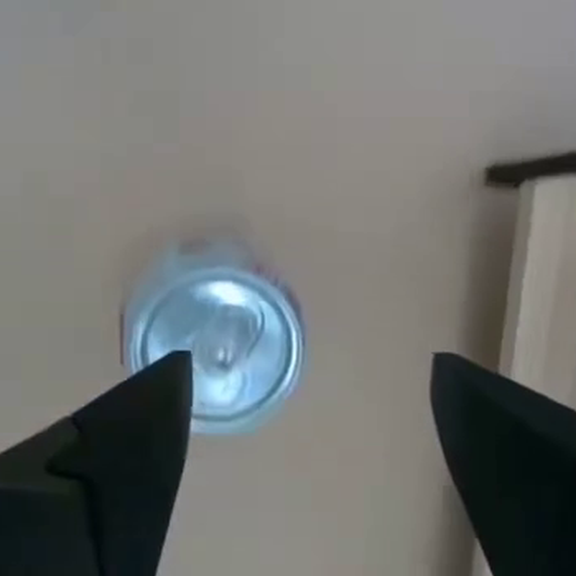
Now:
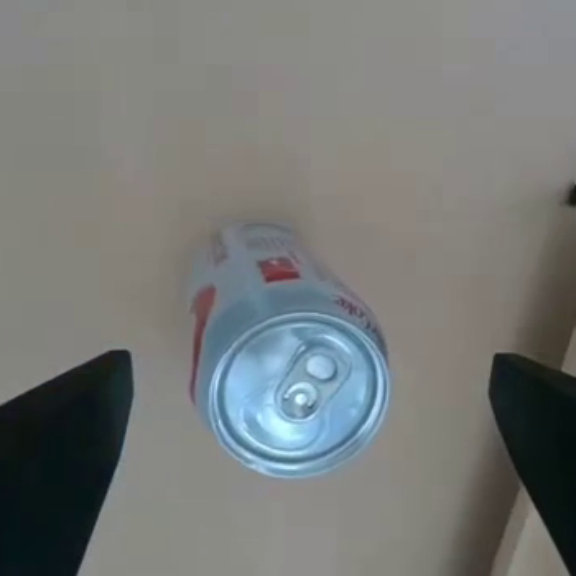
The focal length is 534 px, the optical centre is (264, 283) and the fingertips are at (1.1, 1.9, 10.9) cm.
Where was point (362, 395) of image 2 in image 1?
[278, 351]
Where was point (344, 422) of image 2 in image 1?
[265, 378]
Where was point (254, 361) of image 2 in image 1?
[172, 321]
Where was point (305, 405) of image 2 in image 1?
[225, 362]
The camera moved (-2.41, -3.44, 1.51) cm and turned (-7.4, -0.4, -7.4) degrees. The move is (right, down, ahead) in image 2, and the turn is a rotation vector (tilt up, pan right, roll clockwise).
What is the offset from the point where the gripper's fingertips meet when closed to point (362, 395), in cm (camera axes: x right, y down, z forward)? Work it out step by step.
In image 1: (278, 351)
Lens distortion: small
Without the rotation = (278, 351) rotated by (7.4, 0.4, 7.4) degrees = (277, 283)
Disparity in y = 283 - 395 = -112 px
Pixels from centre = 283 - 283 = 0 px
Depth = (focal length × move down - pixels from centre × move ahead) / disparity = (534 × (-3.44) - 0 × 1.51) / (-112) = (-1836.96 - 0) / (-112) = -1836.96 / (-112) = 16.4 cm
Right of the camera = (x - centre x) × depth / focal length = (362 - 264) × 16.4 / 534 = 3.0 cm
Down from the camera = (y - centre y) × depth / focal length = (395 - 283) × 16.4 / 534 = 3.4 cm
From the fingertips = (right, down, depth) - fingertips = (3.0, 3.4, 16.4) - (1.1, 1.9, 10.9) = (1.9, 1.5, 5.5) cm
Would the fingertips close on that exact spot? no
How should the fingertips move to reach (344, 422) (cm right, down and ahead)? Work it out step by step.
In image 1: (265, 378)
Lens distortion: small
Without the rotation = (265, 378) rotated by (7.4, 0.4, 7.4) degrees = (261, 308)
Disparity in y = 308 - 422 = -114 px
Pixels from centre = 308 - 283 = 25 px
Depth = (focal length × move down - pixels from centre × move ahead) / disparity = (534 × (-3.44) - 25 × 1.51) / (-114) = (-1836.96 - 37.75) / (-114) = -1874.71 / (-114) = 16.4 cm
Right of the camera = (x - centre x) × depth / focal length = (344 - 264) × 16.4 / 534 = 2.5 cm
Down from the camera = (y - centre y) × depth / focal length = (422 - 283) × 16.4 / 534 = 4.3 cm
From the fingertips = (right, down, depth) - fingertips = (2.5, 4.3, 16.4) - (1.1, 1.9, 10.9) = (1.4, 2.4, 5.5) cm
Would the fingertips close on that exact spot? no
